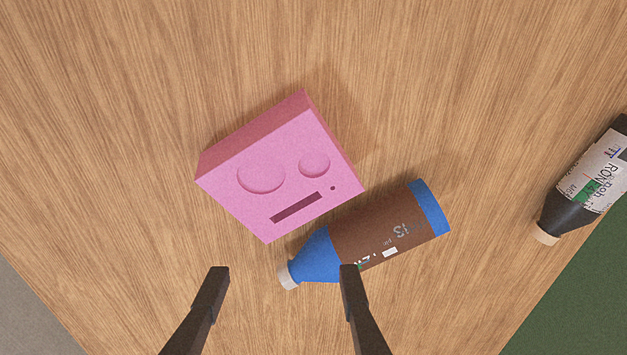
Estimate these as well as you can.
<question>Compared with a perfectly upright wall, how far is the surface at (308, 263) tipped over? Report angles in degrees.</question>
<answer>33°</answer>
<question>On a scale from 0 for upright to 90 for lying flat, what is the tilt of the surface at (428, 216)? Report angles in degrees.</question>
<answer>55°</answer>
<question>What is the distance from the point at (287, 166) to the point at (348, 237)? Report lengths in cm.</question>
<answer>10.3 cm</answer>
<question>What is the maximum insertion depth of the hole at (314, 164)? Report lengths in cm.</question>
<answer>0.4 cm</answer>
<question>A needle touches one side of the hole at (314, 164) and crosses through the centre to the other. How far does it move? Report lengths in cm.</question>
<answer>2.6 cm</answer>
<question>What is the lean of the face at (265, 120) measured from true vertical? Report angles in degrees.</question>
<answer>0°</answer>
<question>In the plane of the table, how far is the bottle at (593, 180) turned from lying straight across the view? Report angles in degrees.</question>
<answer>72°</answer>
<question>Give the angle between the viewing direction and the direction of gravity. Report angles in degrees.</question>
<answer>38°</answer>
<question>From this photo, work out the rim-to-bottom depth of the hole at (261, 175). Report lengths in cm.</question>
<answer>0.3 cm</answer>
